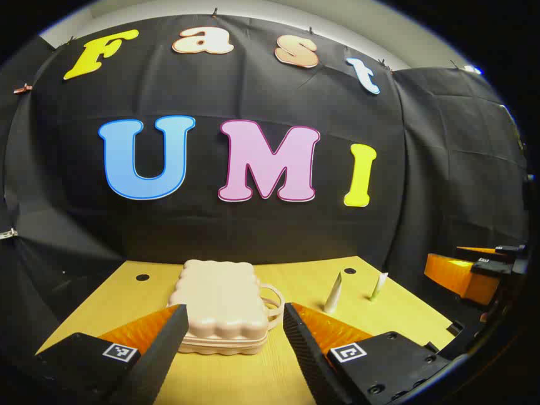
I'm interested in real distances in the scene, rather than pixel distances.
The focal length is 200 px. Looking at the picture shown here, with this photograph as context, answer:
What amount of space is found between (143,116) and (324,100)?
65.5 centimetres

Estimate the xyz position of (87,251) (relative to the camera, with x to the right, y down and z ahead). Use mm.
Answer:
(-739, 220, 541)

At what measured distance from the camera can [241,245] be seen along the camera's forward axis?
0.751 meters

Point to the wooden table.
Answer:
(224, 391)

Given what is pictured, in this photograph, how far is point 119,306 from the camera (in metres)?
0.391

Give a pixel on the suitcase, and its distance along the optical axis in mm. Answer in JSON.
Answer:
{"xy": [219, 310], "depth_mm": 333}

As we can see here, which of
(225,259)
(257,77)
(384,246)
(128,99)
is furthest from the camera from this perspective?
(384,246)

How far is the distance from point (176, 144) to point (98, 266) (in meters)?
0.674

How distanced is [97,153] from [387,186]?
1.212 meters

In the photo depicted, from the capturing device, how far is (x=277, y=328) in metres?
0.430

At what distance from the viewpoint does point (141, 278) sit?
57.1cm

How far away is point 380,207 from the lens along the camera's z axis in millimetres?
878

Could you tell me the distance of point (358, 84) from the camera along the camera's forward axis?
0.698m

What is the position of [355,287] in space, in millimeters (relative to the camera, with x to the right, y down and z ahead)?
(341, 353, 650)

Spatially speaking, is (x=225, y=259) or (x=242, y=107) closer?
(x=242, y=107)

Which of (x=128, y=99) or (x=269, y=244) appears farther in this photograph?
(x=269, y=244)

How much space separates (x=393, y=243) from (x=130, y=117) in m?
1.357

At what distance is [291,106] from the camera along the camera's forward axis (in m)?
0.648

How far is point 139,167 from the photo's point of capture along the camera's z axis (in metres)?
0.538
